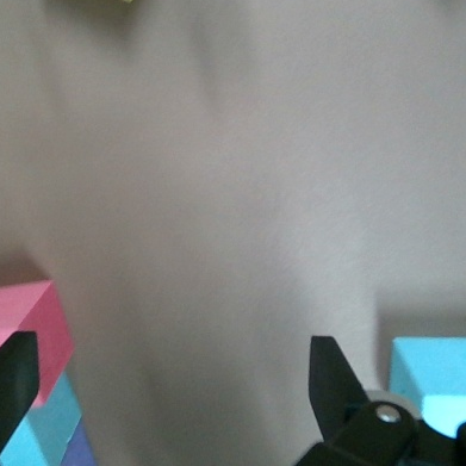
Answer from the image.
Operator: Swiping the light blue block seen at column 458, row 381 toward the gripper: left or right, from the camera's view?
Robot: left
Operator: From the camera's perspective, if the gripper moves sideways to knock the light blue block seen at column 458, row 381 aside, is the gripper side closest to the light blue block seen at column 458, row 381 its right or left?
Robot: right
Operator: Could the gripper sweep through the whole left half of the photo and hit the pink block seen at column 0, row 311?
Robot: yes
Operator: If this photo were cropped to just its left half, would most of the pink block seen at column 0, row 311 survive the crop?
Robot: yes
